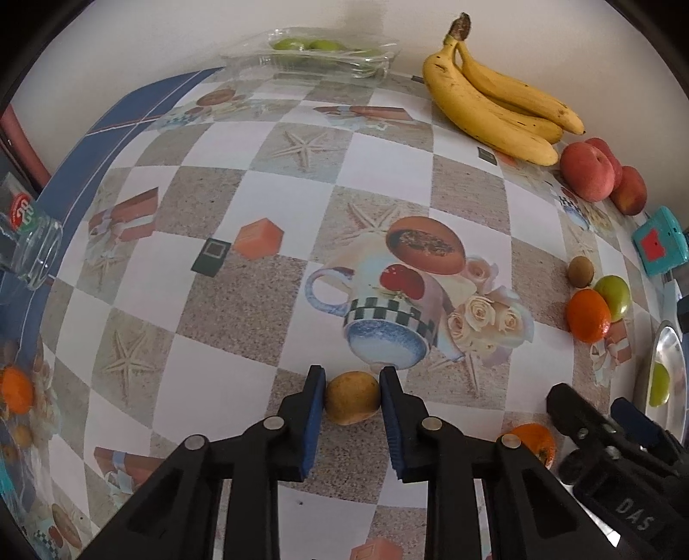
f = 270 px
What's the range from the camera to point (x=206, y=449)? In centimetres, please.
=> About 6.1 centimetres
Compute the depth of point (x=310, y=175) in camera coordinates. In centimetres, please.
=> About 16.7 centimetres
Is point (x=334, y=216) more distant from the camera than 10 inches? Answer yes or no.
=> No
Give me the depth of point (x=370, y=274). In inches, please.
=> About 5.8 inches
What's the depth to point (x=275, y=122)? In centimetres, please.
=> About 18.4 centimetres
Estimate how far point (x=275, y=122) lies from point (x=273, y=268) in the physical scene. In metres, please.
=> About 0.144 metres
